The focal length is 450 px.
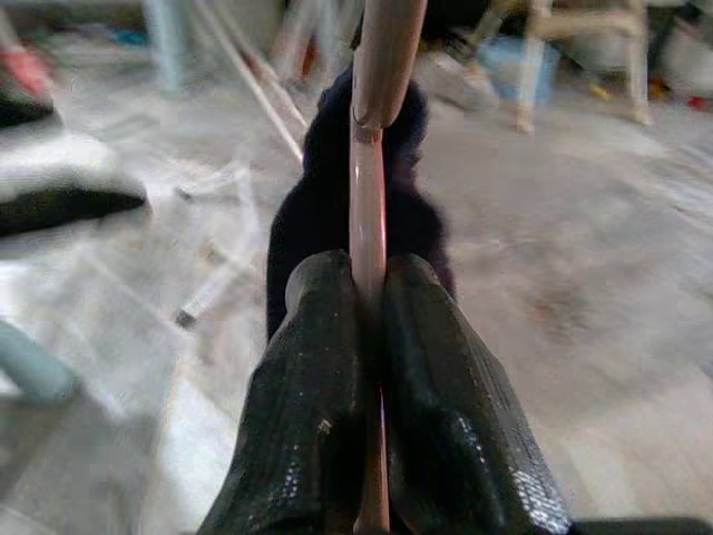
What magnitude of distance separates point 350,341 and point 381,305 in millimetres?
17

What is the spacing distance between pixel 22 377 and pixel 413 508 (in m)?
1.05

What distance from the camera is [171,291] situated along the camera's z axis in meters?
1.11

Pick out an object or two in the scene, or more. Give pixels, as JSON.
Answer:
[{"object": "hanger", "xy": [368, 213]}]

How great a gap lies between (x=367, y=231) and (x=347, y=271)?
0.034 ft

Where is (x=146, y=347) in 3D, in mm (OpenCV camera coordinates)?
(-451, 176, 989)

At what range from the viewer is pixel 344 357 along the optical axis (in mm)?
63

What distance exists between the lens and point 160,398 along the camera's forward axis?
35.56 inches

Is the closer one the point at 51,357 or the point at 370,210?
the point at 370,210

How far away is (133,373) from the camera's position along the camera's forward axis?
0.94 meters

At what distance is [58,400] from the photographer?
2.950ft

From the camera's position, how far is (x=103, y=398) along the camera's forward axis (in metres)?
0.90

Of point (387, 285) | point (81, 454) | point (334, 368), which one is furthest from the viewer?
point (81, 454)

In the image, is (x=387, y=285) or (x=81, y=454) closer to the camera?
(x=387, y=285)

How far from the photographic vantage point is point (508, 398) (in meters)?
0.06

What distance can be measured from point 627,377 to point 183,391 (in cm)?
91.2

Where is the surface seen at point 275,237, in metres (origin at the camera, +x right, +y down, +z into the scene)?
(-0.023, -0.008, 0.134)

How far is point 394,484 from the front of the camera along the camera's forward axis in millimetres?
69
